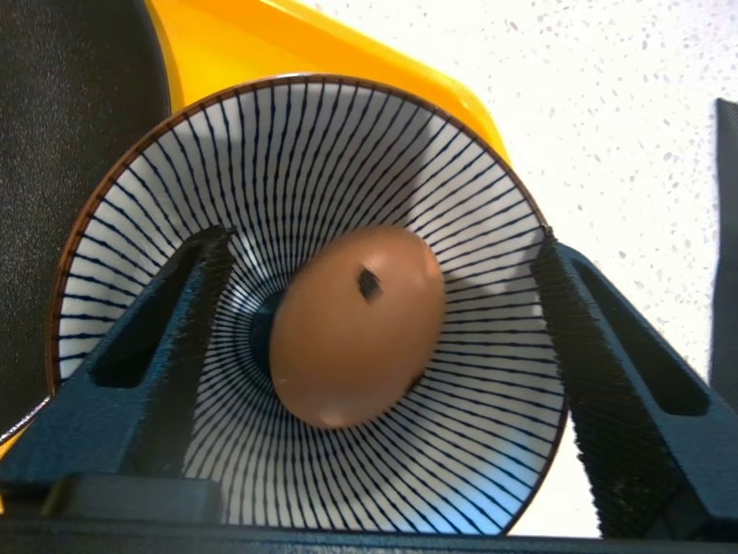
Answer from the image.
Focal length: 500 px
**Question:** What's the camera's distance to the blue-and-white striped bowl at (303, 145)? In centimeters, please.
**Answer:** 10.4 cm

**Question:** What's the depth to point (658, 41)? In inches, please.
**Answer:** 9.6 in

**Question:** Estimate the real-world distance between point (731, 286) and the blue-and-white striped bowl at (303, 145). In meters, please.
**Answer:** 0.230 m

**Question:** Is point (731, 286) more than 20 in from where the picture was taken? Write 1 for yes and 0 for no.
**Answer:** 0

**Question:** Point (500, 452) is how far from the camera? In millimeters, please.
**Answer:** 118 mm

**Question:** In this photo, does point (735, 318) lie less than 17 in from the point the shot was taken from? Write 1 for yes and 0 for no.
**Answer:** 1

